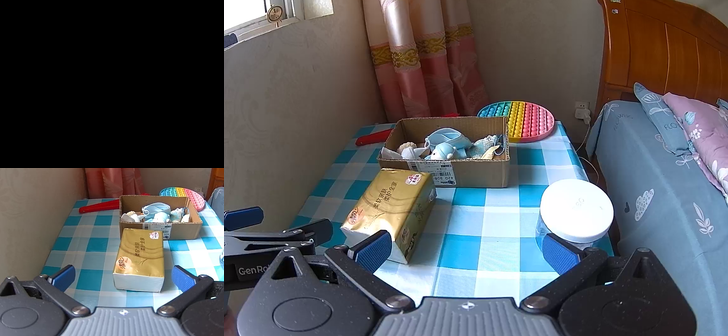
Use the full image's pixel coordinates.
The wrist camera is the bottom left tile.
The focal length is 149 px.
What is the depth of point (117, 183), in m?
0.632
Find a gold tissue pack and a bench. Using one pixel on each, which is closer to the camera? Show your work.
Gold tissue pack: at (139, 261), depth ≈ 27.9 cm
Bench: at (89, 251), depth ≈ 38.9 cm
Compare the depths: 27.9 < 38.9
Closer: gold tissue pack
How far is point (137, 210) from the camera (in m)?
0.493
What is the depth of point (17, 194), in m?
0.244
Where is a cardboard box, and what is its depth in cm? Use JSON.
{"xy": [160, 225], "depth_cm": 36.6}
